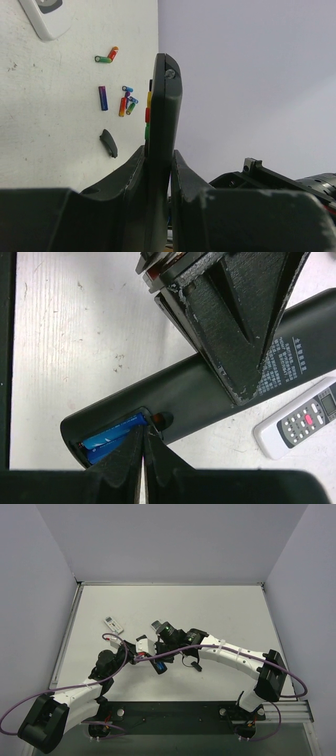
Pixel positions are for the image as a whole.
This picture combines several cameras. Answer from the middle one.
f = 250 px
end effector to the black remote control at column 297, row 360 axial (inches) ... 1.0
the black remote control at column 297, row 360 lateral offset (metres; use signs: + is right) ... +0.090
